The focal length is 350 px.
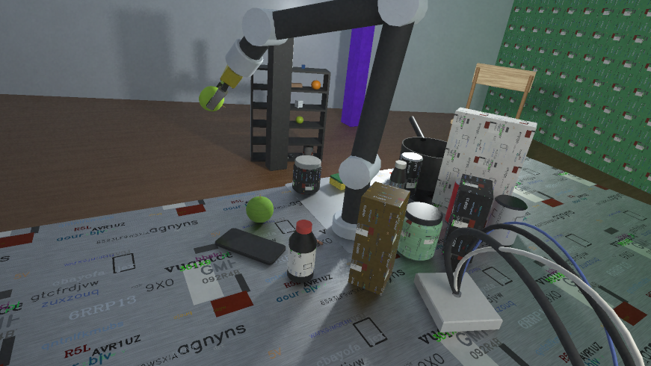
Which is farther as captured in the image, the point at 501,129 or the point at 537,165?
the point at 537,165

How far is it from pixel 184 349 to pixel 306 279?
24.5cm

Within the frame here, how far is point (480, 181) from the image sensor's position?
2.611 feet

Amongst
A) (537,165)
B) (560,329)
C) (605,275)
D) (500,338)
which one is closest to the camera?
(560,329)

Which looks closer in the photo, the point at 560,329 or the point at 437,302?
the point at 560,329

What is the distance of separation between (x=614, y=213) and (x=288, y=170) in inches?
77.04

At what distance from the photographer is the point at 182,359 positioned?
20.48 inches

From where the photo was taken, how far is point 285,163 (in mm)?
2641

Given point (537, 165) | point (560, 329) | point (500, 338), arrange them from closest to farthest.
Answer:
point (560, 329) → point (500, 338) → point (537, 165)

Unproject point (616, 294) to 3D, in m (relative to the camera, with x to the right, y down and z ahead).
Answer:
(0.620, 0.238, 0.750)

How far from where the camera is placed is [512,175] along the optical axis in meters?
0.91

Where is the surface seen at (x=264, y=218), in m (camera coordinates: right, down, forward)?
(-0.145, 0.085, 0.843)

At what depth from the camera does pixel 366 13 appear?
25.60 inches

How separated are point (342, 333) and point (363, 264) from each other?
13.4 cm

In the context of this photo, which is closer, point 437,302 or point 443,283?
point 437,302

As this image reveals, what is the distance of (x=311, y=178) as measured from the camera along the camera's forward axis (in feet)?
3.26

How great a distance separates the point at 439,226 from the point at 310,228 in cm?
29.3

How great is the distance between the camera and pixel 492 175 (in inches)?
36.98

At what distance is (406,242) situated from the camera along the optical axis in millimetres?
777

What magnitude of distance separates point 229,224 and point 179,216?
0.13 metres

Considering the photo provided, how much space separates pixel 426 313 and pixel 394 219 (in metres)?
0.20

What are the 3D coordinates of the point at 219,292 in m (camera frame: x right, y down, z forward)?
(-0.195, 0.201, 0.647)

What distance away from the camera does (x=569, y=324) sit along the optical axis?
65.8cm
